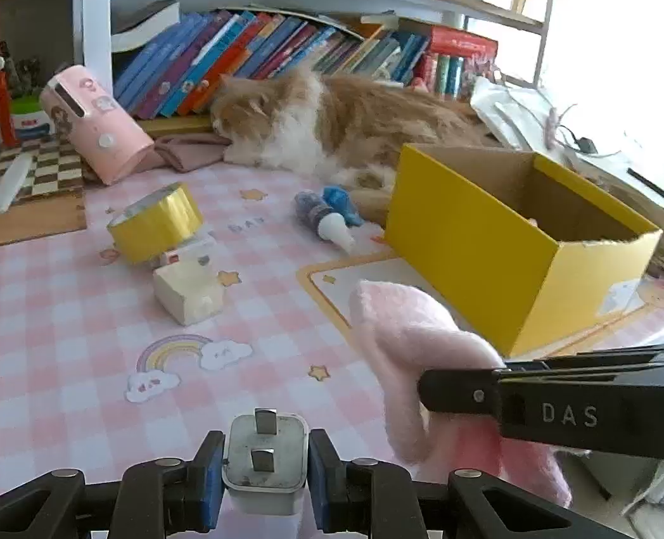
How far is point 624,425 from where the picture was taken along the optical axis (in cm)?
10.1

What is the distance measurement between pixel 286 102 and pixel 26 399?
546 mm

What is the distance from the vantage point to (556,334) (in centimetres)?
42.4

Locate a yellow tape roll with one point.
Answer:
(155, 223)

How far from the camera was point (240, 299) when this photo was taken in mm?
416

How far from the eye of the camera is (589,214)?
53.7cm

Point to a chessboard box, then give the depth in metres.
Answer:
[28, 194], 0.450 metres

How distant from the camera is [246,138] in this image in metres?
0.69

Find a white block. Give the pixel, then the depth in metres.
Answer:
(188, 296), 0.363 metres

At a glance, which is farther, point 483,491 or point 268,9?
point 268,9

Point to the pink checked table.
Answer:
(66, 334)

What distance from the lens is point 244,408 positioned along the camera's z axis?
31.0cm

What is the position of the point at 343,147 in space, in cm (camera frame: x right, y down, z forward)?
(1.9, -17.8, 67.7)

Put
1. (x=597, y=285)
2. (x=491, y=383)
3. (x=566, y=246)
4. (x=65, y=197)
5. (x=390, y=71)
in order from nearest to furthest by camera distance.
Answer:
(x=491, y=383)
(x=566, y=246)
(x=597, y=285)
(x=65, y=197)
(x=390, y=71)

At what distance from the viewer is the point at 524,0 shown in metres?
0.94

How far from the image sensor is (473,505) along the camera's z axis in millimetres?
78

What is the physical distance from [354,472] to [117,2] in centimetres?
96.4

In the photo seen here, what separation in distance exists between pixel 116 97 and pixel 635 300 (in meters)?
0.84

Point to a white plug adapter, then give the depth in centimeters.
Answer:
(266, 460), 12.1 centimeters

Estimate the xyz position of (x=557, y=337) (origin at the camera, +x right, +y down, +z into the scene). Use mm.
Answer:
(226, 61, 430)

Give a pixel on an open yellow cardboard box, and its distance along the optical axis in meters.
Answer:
(516, 245), 0.376 meters

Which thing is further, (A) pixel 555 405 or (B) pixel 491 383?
(B) pixel 491 383

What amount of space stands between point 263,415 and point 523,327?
311 mm
